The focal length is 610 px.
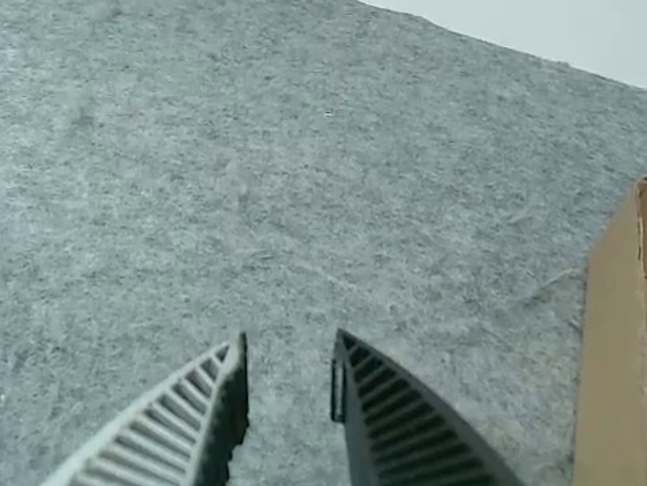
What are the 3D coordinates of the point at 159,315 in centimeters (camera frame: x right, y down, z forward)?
(-5.8, 2.6, 21.4)

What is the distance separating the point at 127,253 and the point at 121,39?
0.433 ft

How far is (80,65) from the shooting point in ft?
0.949

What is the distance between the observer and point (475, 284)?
0.802 ft

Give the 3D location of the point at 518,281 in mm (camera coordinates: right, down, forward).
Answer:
(80, 16, 251)

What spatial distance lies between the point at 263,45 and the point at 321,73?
35mm

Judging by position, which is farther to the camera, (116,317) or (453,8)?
(453,8)

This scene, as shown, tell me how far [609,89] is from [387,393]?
30.6 cm

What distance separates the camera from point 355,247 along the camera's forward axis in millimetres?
244

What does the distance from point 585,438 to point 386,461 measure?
146 millimetres

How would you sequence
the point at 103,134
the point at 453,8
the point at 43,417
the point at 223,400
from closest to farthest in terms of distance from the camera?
the point at 223,400 → the point at 43,417 → the point at 103,134 → the point at 453,8

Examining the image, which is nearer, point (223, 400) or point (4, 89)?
point (223, 400)

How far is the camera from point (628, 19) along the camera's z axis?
0.399m

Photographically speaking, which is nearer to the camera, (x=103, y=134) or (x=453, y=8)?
(x=103, y=134)

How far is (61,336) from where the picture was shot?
0.673 feet

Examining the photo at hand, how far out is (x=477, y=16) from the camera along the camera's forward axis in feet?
1.335

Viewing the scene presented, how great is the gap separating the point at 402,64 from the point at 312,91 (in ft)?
0.186

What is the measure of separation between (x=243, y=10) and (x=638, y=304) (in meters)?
0.243

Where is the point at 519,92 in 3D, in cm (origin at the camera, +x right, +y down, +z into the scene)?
(10.5, -8.0, 32.9)

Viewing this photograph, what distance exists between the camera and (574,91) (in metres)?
0.343

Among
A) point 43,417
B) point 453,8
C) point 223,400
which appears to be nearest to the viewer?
point 223,400

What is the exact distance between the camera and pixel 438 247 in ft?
0.825

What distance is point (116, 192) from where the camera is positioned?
246mm
